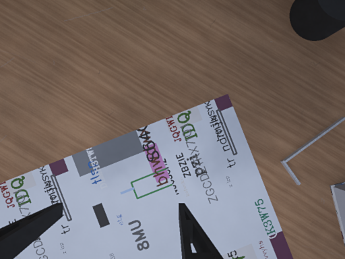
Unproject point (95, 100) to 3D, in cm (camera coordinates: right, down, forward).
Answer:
(-7.1, -2.6, 14.3)

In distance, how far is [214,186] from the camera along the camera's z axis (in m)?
0.143

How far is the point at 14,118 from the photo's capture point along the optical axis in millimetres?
142

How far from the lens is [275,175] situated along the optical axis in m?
0.144

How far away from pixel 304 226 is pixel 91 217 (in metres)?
0.197

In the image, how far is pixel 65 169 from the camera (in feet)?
0.465

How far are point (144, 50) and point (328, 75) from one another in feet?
0.569

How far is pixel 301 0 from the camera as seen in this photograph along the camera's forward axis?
132 millimetres

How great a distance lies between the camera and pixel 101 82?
0.469 ft

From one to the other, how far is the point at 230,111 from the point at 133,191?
4.57 inches

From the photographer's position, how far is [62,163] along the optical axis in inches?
5.58

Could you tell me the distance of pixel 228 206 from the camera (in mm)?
143

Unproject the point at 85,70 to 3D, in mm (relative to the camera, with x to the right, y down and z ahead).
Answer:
(-80, -55, 143)
